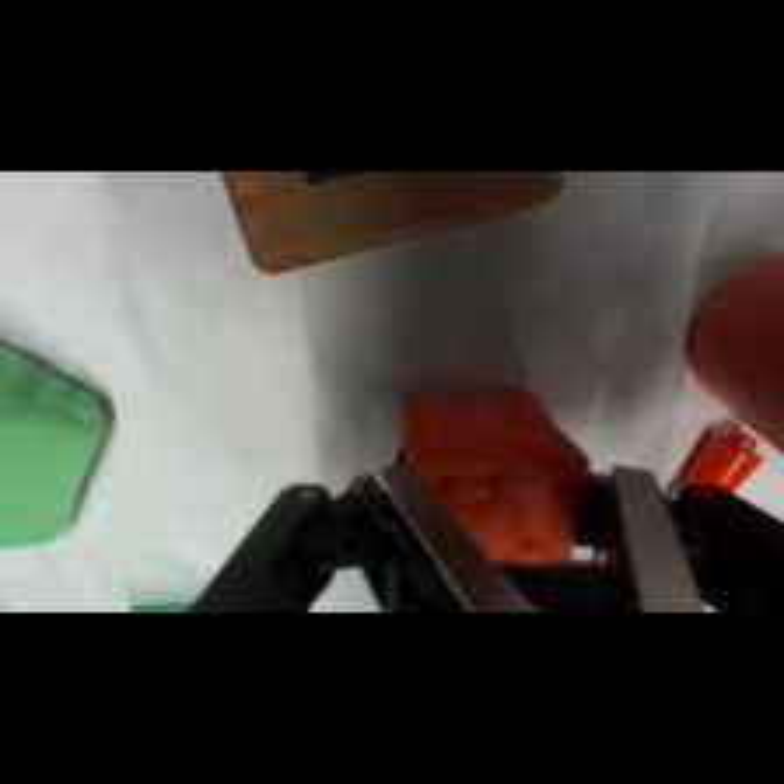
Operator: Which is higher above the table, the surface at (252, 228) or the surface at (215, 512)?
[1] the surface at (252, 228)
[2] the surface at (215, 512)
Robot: [1]
